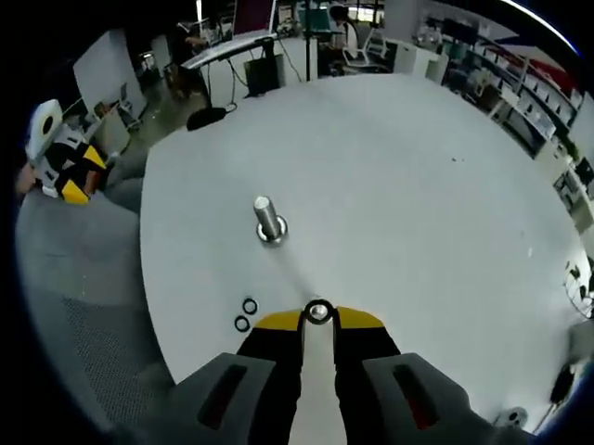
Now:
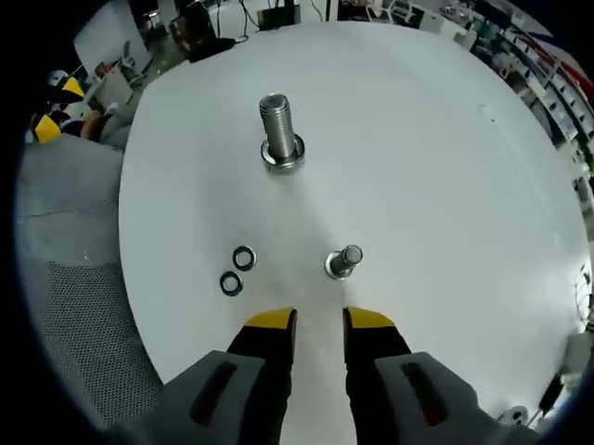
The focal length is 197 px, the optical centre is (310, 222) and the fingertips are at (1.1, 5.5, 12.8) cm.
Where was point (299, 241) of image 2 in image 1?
[288, 294]
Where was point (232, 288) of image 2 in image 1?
[243, 327]
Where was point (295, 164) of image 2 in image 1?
[282, 238]
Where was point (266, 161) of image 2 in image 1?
[260, 237]
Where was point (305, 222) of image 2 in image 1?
[294, 284]
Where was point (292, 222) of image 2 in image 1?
[282, 282]
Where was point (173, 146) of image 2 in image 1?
[183, 216]
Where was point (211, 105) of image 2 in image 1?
[211, 180]
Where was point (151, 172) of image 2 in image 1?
[167, 238]
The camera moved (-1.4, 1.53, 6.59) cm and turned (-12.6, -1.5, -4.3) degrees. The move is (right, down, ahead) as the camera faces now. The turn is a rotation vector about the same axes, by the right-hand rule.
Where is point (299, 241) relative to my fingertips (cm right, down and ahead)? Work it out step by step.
Match in image 1: (288, 294)
Lens distortion: small
Corrected for the turn = (288, 294) rotated by (12.6, 1.5, 4.3) degrees = (291, 246)
Disparity in x = 291 - 299 = -8 px, too small to triangulate
Estimated depth ≈ 14.4 cm
Right of the camera = (x - centre x) · depth / focal length = (299 - 310) · 14.4 / 197 = -0.8 cm
Down from the camera = (y - centre y) · depth / focal length = (241 - 222) · 14.4 / 197 = 1.4 cm
From the fingertips = (right, down, depth) - fingertips = (-0.8, 1.4, 14.4) - (1.1, 5.5, 12.8) = (-1.9, -4.1, 1.6) cm
Would closing now pinch that exact spot? no
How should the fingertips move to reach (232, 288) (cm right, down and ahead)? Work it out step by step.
Match in image 1: (243, 327)
Lens distortion: too large to triangulate
Estimated depth ≈ 13.4 cm
Right of the camera ≈ -5.9 cm
Down from the camera ≈ 5.0 cm
From the fingertips = (right, down, depth) - fingertips = (-5.9, 5.0, 13.4) - (1.1, 5.5, 12.8) = (-7.0, -0.5, 0.6) cm
Would closing now pinch that exact spot? no
